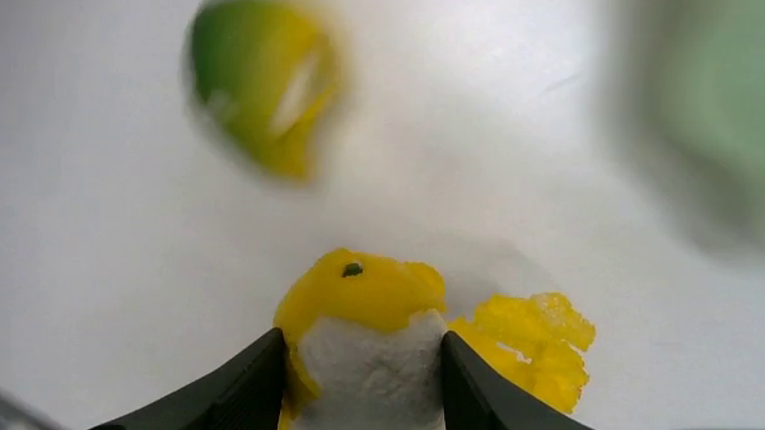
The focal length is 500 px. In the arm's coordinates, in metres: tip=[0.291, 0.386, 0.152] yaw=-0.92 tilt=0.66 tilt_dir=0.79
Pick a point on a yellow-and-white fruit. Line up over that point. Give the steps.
Yellow-and-white fruit: at (359, 297)
Spot straight below the gripper: (363, 340)
Gap right in the image: about 0.002 m
Gap up in the image: about 0.017 m
Image right, in the arm's axes = (cos(yaw), sin(yaw)) = (cos(-0.92), sin(-0.92)) = (0.606, -0.796)
Image up, in the arm's axes = (-sin(yaw), cos(yaw)) = (0.796, 0.606)
Move = gap right * image right + gap up * image up = 0.002 * (0.606, -0.796) + 0.017 * (0.796, 0.606) = (0.015, 0.009) m
Goal = tip + move = (0.291, 0.386) + (0.015, 0.009) = (0.306, 0.395) m
Length of the move = sqrt(0.015^2 + 0.009^2) = 0.017 m
Already lined up (within 0.02 m)? 0.017 < 0.02, so yes
